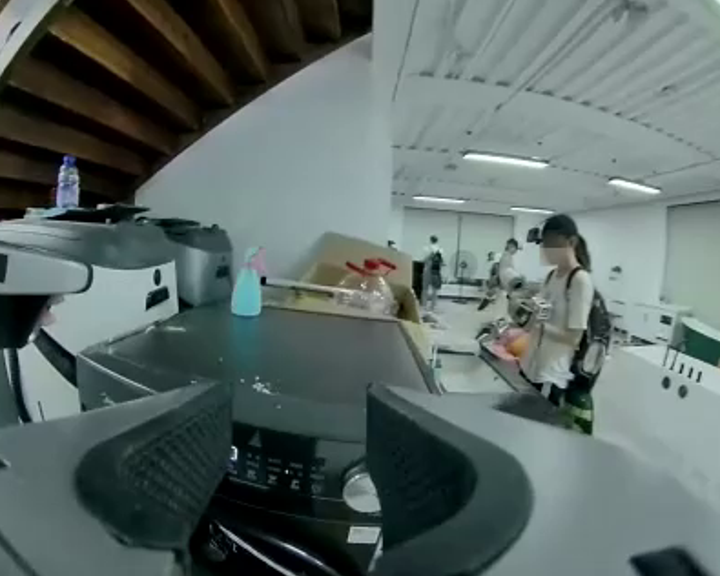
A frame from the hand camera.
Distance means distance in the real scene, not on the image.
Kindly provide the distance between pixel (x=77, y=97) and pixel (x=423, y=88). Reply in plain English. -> The distance separating pixel (x=77, y=97) and pixel (x=423, y=88) is roughly 2.59m.
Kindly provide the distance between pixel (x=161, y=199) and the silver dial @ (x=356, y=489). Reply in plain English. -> The distance separating pixel (x=161, y=199) and the silver dial @ (x=356, y=489) is roughly 2.06m.
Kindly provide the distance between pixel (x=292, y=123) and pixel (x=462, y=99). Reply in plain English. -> The distance separating pixel (x=292, y=123) and pixel (x=462, y=99) is roughly 1.68m.
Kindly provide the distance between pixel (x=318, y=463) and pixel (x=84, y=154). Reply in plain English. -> The distance separating pixel (x=318, y=463) and pixel (x=84, y=154) is roughly 1.87m.
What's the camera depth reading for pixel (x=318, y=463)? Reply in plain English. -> Pixel (x=318, y=463) lies at roughly 0.30m from the camera.
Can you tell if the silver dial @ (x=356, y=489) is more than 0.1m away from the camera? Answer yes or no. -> Yes
